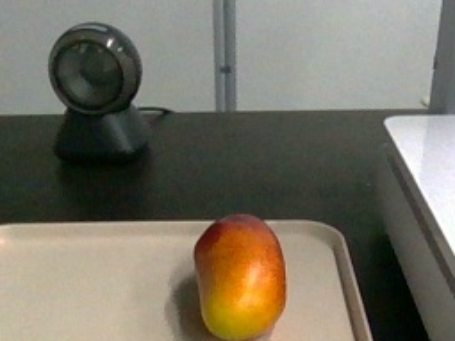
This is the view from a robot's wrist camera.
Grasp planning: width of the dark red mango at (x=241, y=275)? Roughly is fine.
The physical width of the dark red mango at (x=241, y=275) comes out to 6 cm.
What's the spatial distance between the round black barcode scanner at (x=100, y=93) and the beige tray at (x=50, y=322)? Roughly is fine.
The vector from the round black barcode scanner at (x=100, y=93) to the beige tray at (x=50, y=322) has a length of 31 cm.
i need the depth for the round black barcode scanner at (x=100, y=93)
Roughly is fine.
The round black barcode scanner at (x=100, y=93) has a depth from the camera of 71 cm.
